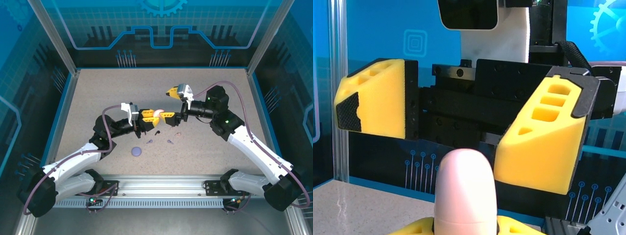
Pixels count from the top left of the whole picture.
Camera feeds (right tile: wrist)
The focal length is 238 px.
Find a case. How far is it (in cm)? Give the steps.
Position in the image: (463, 226)
Endpoints: (434, 217), (497, 217)
Size in pixels = 497 - 434 = 63 px
Physical size: about 1.9 cm
Depth = focal length * physical size / size in pixels = 238 * 1.9 / 63 = 7.2 cm
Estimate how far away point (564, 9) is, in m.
0.222
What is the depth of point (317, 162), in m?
0.771
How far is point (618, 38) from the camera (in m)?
0.589
